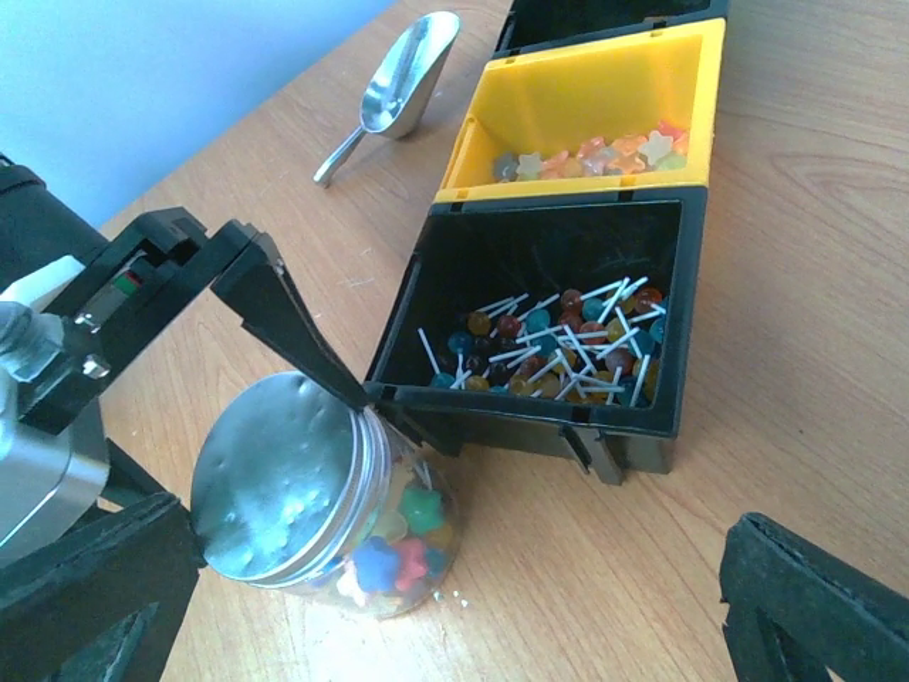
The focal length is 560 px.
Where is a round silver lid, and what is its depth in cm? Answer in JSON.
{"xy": [273, 468], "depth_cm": 21.6}
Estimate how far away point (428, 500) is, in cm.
26.1
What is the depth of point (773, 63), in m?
0.372
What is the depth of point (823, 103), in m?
0.339
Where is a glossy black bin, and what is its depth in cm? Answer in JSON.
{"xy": [485, 252], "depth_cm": 32.4}
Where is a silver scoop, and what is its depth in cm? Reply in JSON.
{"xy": [399, 91], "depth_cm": 47.8}
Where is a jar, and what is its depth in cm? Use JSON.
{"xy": [317, 503], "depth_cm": 20.2}
